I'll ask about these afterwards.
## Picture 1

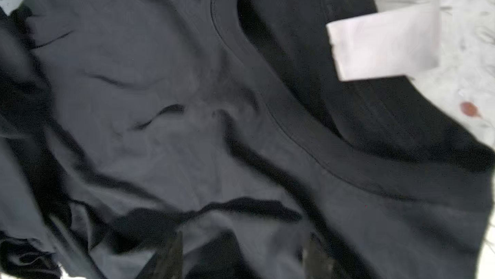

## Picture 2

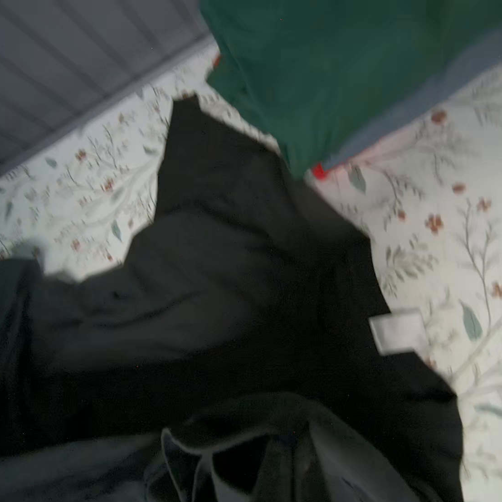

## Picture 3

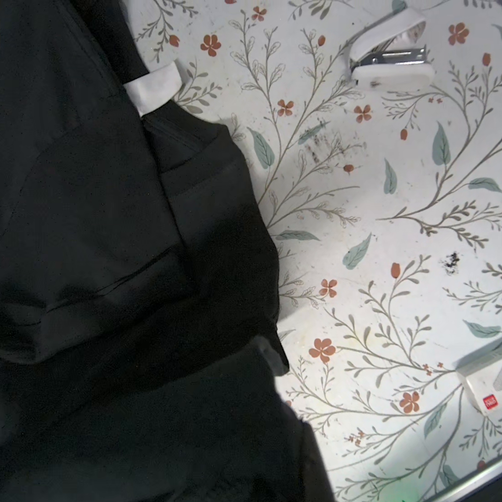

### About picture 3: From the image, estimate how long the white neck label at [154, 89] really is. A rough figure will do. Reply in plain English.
4 cm end to end.

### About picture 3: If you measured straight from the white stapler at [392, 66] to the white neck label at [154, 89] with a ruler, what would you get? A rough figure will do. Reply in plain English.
It comes to 18 cm.

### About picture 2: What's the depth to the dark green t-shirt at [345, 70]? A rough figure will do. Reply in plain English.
About 25 cm.

